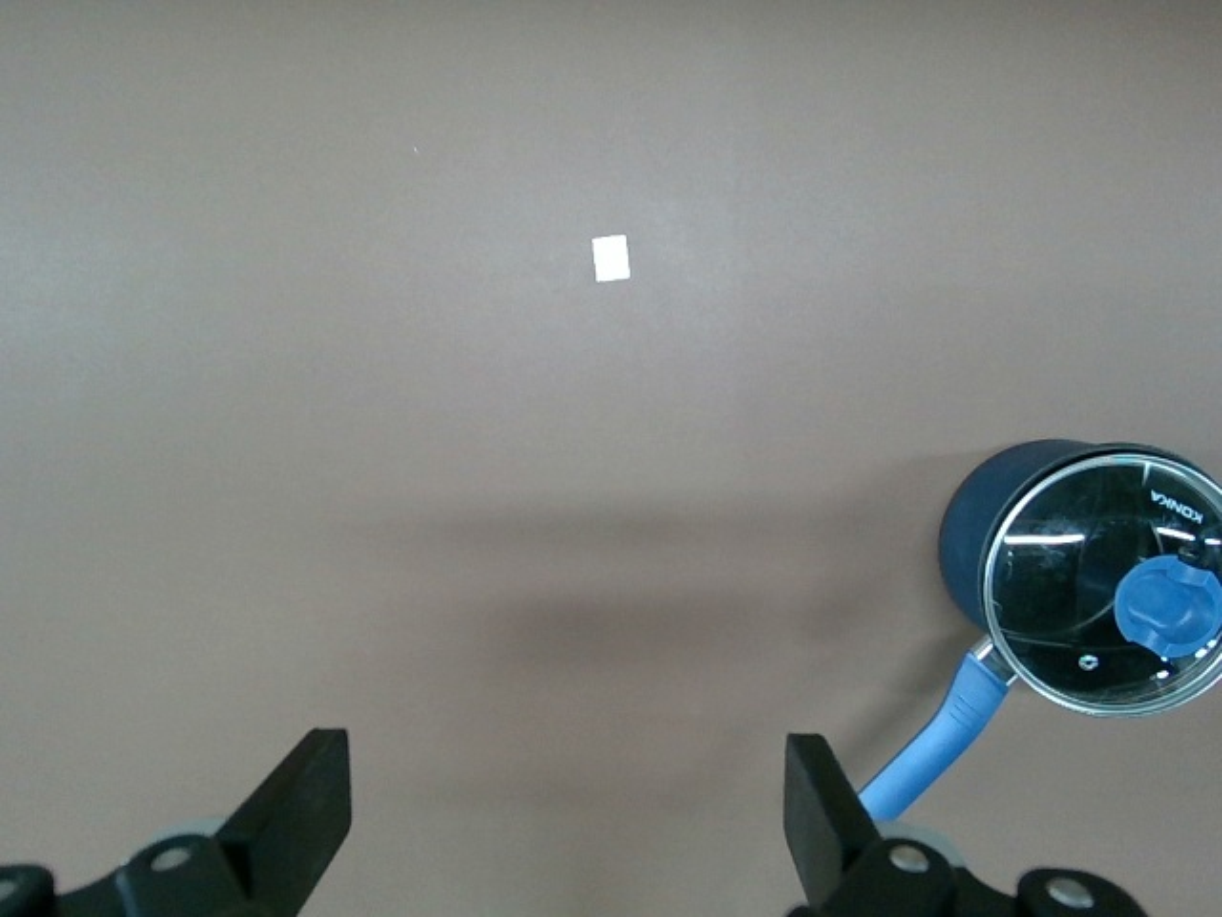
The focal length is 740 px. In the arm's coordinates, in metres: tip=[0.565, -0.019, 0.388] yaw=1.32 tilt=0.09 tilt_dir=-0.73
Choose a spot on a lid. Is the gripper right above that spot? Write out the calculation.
Lid: at (1100, 568)
Spot straight below the gripper: (624, 463)
Offset right in the image ≈ 0.300 m
Offset up in the image ≈ -0.055 m
Image right, in the arm's axes = (cos(yaw), sin(yaw)) = (cos(1.32), sin(1.32)) = (0.248, 0.969)
Image up, in the arm's axes = (-sin(yaw), cos(yaw)) = (-0.969, 0.248)
Move = offset right · image right + offset up · image up = 0.300 · (0.248, 0.969) + (-0.055) · (-0.969, 0.248) = (0.128, 0.277) m
Goal = tip + move = (0.565, -0.019) + (0.128, 0.277) = (0.693, 0.258) m
Distance to move = √(0.128² + 0.277²) = 0.305 m
Lined up (within 0.02 m)? 0.305 ≥ 0.02, so no
